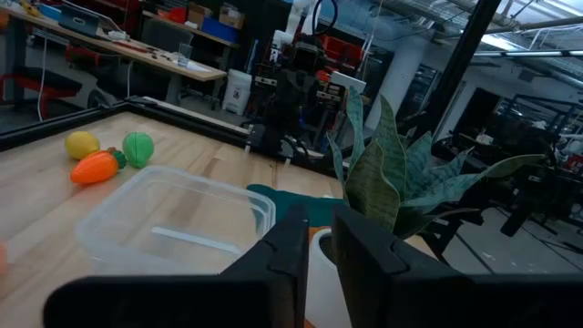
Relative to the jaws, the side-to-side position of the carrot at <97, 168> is 11.0in left.
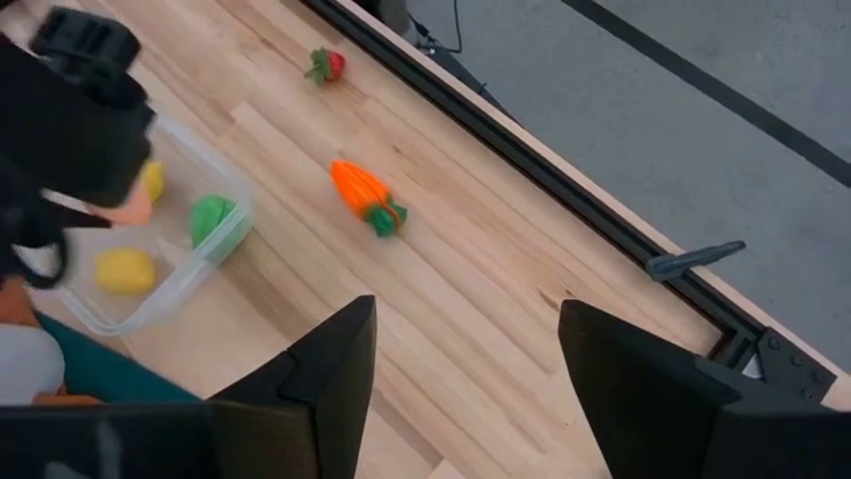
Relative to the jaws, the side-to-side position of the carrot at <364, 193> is 2.5in left.
